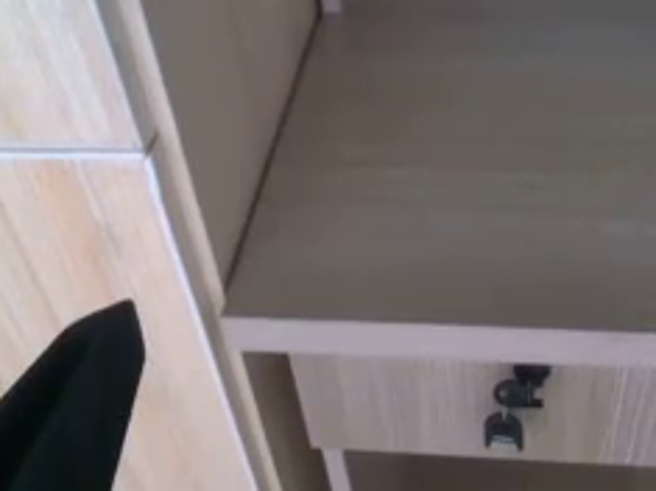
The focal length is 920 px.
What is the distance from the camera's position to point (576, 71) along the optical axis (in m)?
0.598

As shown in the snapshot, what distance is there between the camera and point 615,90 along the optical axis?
58.0cm

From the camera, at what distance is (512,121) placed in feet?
1.878

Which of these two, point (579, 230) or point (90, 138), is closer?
point (90, 138)

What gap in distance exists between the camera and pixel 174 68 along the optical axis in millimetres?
428

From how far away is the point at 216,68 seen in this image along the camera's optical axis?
481 millimetres

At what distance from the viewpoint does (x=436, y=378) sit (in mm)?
497

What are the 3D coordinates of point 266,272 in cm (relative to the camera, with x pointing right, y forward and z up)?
(-3.2, 50.7, -1.6)

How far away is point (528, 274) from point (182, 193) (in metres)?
0.184

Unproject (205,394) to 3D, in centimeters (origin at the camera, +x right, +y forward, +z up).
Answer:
(-7.0, 53.1, -8.9)

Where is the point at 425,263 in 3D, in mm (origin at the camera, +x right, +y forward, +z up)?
(55, 497, -11)

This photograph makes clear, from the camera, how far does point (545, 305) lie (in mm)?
465

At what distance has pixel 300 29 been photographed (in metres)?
0.629

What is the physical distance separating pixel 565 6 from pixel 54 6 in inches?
15.48

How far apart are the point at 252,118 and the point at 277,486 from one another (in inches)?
9.48

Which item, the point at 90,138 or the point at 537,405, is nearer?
the point at 90,138

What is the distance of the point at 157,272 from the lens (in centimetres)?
46.8

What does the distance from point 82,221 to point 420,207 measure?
0.617 ft

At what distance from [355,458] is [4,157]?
0.323 m
